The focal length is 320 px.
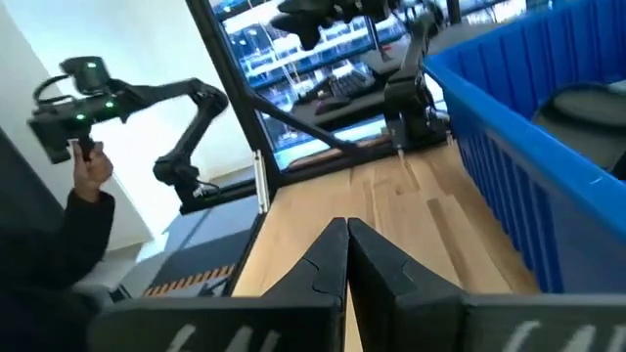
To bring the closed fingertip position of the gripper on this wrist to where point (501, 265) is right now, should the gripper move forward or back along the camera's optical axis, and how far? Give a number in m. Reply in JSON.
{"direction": "forward", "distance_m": 0.247}

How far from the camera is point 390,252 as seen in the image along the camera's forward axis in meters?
0.078

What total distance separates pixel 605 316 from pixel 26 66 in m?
2.837

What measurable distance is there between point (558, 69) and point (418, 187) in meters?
0.290

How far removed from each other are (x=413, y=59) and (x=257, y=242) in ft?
1.711

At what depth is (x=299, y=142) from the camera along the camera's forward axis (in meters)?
0.837

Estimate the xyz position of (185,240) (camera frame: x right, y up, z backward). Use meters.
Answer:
(-1.091, -0.514, -2.605)

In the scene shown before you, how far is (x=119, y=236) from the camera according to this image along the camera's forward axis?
2838mm

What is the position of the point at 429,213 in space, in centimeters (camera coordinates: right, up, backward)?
(17.2, -5.5, -48.9)

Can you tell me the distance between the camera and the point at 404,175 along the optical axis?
0.626 m

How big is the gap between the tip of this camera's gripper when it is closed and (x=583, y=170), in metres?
0.105

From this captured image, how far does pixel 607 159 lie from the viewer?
0.288 m

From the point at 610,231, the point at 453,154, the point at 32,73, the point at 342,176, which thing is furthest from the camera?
the point at 32,73

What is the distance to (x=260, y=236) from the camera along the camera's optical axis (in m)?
0.613

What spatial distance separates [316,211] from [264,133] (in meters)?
0.226

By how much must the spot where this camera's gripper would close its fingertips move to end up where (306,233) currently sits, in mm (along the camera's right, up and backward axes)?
(-31, -80, -453)

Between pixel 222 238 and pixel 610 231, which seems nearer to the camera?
pixel 610 231

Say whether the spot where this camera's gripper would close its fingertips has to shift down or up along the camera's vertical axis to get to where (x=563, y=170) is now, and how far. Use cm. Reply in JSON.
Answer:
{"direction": "up", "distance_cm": 2.2}

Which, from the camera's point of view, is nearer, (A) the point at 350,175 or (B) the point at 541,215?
(B) the point at 541,215

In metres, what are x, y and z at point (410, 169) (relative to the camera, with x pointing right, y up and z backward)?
(0.187, 0.016, -0.643)

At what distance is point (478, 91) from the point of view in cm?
27.0

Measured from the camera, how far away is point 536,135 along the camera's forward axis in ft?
0.542

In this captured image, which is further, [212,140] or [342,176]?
[212,140]

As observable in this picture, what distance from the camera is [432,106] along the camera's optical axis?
69.9 centimetres

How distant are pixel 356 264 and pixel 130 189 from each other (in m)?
3.013

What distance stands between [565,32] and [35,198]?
7.499ft

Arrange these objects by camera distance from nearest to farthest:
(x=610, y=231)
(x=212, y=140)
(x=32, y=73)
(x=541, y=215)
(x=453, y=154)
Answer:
(x=610, y=231) < (x=541, y=215) < (x=453, y=154) < (x=32, y=73) < (x=212, y=140)
